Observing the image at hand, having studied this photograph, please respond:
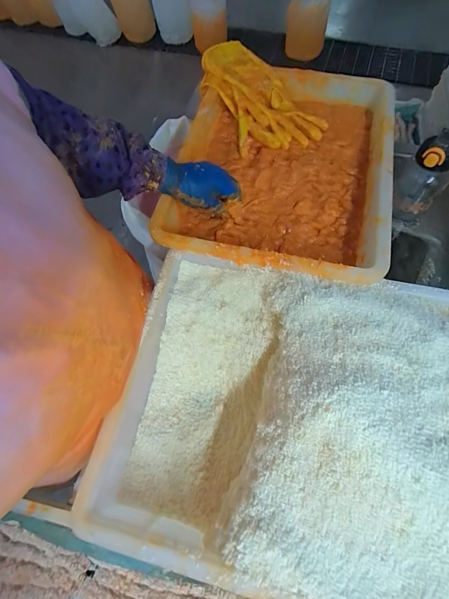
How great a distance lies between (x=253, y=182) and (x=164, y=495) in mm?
598

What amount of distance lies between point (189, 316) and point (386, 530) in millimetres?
373

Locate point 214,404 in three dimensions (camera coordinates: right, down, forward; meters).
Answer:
(-0.017, 0.180, 0.515)

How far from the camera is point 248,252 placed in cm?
47.6

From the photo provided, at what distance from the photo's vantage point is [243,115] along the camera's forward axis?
2.267 ft

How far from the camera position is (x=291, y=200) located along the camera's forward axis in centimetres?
62.6

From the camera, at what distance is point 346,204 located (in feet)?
1.99

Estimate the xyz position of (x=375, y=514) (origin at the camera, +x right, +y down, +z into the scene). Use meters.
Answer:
(0.168, 0.241, 0.336)

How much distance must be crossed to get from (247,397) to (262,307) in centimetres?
15.1

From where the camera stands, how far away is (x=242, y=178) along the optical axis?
65.4cm

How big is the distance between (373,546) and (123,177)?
57.0cm

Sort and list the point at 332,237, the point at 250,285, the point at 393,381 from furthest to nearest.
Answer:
the point at 332,237, the point at 250,285, the point at 393,381

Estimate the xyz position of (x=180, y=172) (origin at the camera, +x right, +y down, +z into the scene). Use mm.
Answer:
(-71, -204, 482)

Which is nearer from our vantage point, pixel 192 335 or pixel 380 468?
pixel 380 468

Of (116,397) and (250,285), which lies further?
(250,285)

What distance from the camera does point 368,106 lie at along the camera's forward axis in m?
0.74

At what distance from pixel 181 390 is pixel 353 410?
0.28 m

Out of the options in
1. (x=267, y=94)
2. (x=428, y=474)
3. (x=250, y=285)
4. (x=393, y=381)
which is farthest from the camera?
(x=267, y=94)

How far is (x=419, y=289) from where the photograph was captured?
46.7 centimetres

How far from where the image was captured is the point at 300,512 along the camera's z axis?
0.34m

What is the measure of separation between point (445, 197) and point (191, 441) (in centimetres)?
82.0

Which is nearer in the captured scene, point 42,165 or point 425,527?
point 42,165

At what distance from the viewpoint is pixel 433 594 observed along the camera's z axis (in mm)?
320
